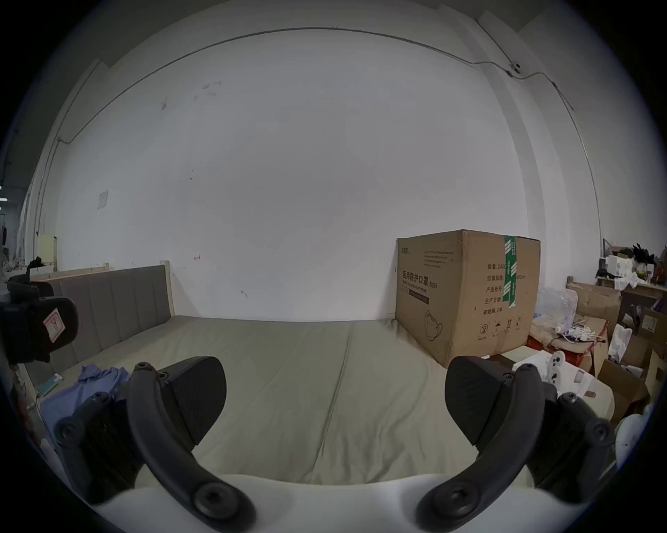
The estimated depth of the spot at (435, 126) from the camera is 106.3 cm.
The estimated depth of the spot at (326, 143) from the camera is 105.7 cm.
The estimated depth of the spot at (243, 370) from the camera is 58.5 cm.
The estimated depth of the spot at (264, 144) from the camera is 103.7 cm.
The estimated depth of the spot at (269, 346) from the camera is 78.8 cm.
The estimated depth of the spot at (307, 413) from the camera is 41.1 cm.
